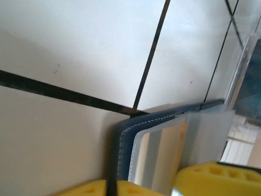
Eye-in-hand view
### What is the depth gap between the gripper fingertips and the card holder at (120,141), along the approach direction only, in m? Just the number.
0.006

